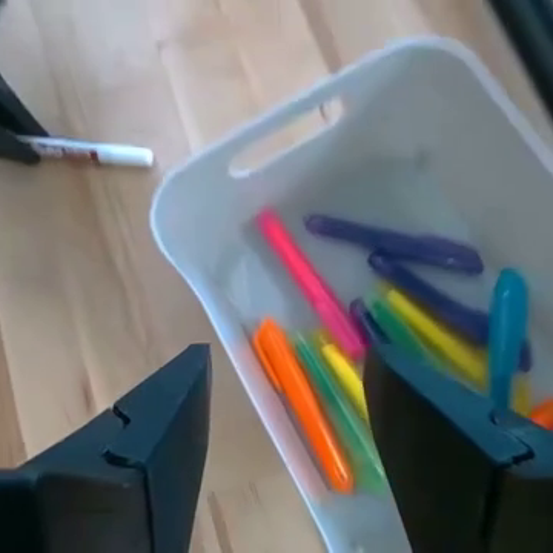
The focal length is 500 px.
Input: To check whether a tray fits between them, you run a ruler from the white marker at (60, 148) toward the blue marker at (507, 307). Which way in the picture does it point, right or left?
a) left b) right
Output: b
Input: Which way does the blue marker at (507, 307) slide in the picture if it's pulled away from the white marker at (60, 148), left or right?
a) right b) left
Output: a
